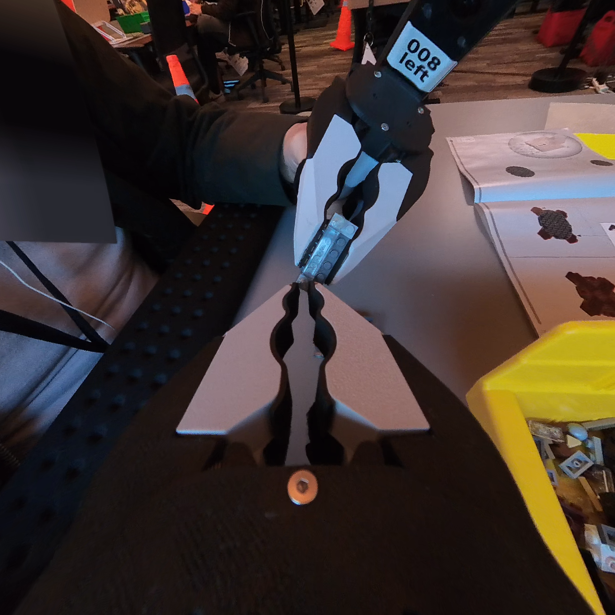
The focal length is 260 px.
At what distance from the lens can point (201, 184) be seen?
13.19 inches

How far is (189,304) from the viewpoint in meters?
0.248

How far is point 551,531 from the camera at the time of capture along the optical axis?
10.8cm

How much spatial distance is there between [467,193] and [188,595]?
41.9 centimetres

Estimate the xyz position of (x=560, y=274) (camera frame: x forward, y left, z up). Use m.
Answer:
(0.244, -0.239, 0.032)

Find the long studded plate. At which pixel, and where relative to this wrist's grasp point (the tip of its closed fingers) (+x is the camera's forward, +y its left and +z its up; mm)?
(333,255), offset (1, -17, 18)

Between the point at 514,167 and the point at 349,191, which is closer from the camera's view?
the point at 349,191

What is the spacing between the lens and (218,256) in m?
0.286

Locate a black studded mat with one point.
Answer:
[150, 332]

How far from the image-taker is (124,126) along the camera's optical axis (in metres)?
0.276

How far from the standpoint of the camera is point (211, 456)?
0.059 metres

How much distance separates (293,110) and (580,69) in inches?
104.81

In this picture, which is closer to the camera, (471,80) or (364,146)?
(364,146)

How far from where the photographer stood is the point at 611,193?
0.300 metres

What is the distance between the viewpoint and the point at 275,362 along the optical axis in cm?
8.4

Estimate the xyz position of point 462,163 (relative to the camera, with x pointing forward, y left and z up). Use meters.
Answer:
(0.378, -0.228, 0.211)

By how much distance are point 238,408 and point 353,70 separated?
22.3 cm

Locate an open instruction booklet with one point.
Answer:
[549, 213]

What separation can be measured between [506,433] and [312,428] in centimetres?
11.7

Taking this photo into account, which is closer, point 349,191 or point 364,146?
point 364,146
